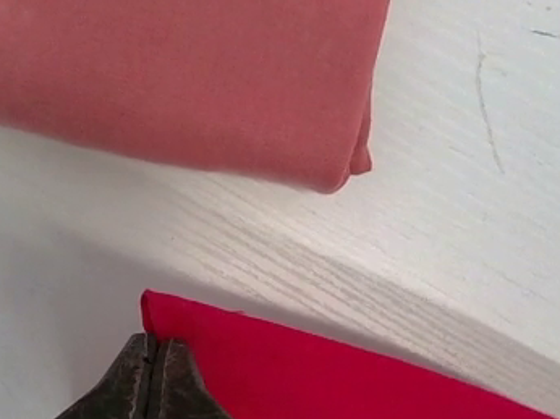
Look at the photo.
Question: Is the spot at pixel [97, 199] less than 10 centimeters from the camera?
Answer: No.

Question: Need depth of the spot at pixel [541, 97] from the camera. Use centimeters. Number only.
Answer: 23.6

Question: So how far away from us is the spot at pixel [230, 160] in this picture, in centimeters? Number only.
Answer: 18.2

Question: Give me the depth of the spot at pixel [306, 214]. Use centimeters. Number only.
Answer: 21.8

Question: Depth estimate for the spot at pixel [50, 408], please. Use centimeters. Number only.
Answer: 19.7

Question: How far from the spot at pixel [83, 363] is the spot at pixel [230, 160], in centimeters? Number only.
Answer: 8.3

